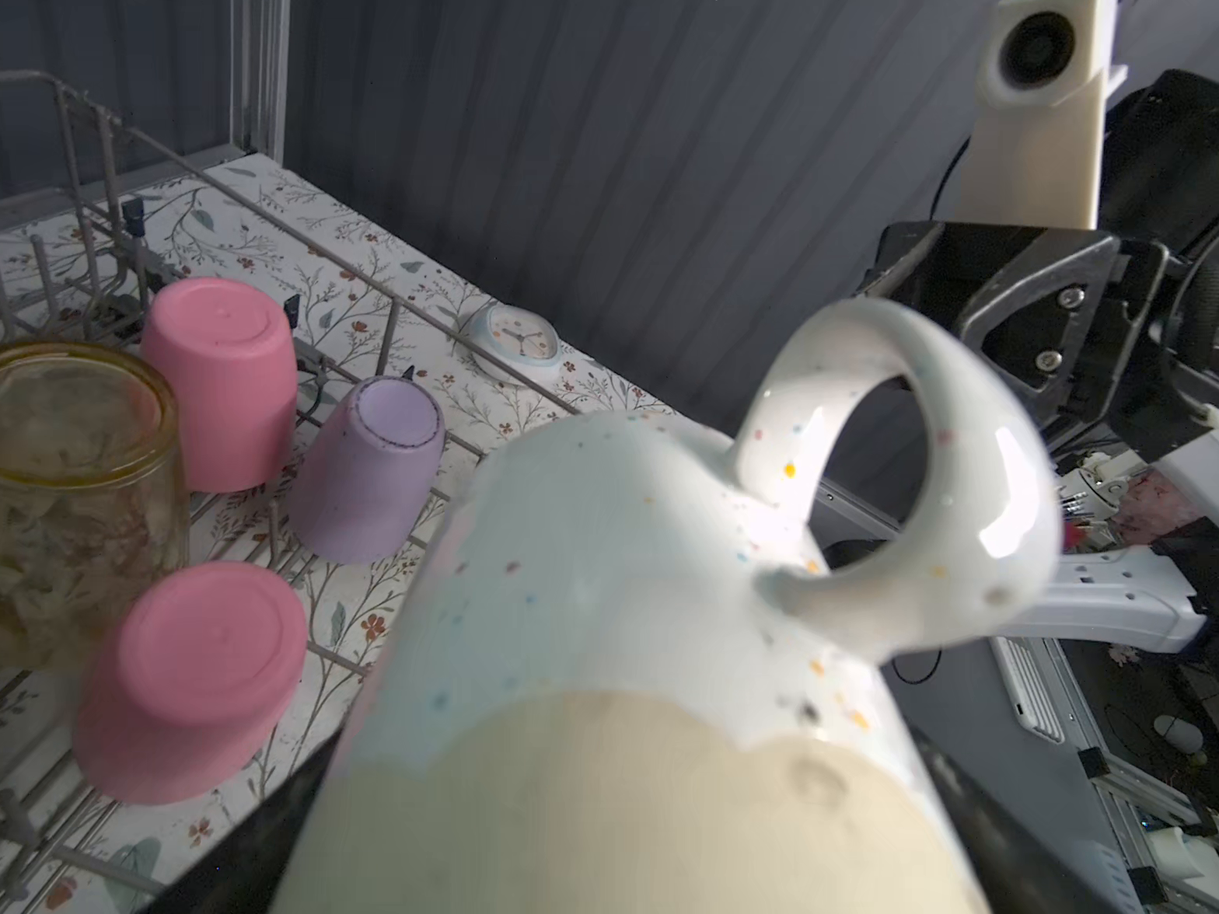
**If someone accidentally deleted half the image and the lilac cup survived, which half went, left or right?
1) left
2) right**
2)

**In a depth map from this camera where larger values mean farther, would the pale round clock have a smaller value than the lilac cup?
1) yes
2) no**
2)

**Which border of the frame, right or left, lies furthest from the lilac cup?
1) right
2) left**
1)

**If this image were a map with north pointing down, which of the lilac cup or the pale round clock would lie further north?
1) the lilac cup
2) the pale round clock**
1)

